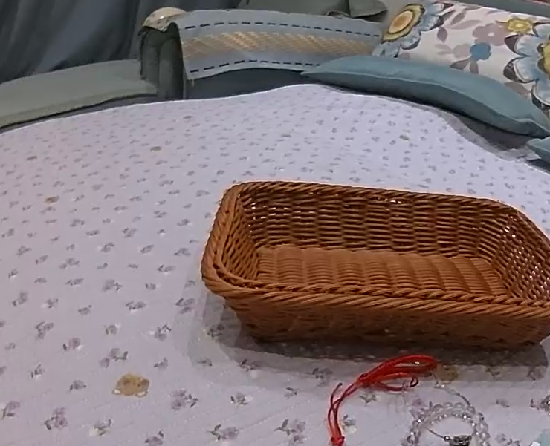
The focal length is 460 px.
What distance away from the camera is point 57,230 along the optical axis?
1.501 feet

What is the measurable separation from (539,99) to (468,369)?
0.91m

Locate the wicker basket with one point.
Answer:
(392, 287)

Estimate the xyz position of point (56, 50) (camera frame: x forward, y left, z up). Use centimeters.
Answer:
(197.3, 106.1, 91.1)

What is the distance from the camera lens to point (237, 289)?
0.28 meters

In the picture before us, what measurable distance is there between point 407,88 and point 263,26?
0.47 metres

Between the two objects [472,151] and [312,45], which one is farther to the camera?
[312,45]

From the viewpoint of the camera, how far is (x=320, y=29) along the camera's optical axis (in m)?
1.34

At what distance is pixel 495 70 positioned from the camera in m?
1.03

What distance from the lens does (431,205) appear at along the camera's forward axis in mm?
435

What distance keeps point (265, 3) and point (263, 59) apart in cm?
114.1

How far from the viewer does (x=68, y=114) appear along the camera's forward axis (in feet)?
3.95

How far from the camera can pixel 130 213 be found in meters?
0.50

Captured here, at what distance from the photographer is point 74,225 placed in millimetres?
466

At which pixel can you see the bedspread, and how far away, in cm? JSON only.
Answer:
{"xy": [58, 257], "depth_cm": 40.7}

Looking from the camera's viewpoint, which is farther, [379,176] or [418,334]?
[379,176]

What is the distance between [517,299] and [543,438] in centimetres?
9.7

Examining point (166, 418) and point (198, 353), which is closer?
point (166, 418)

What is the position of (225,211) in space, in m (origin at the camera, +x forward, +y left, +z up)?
(0.381, 0.041, 0.011)
